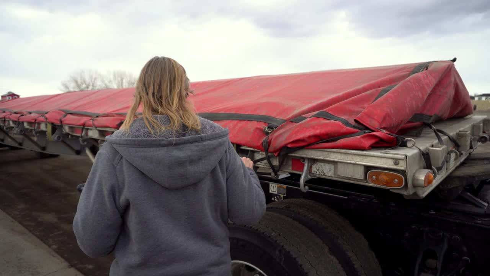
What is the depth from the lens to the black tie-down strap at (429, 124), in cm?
226.2
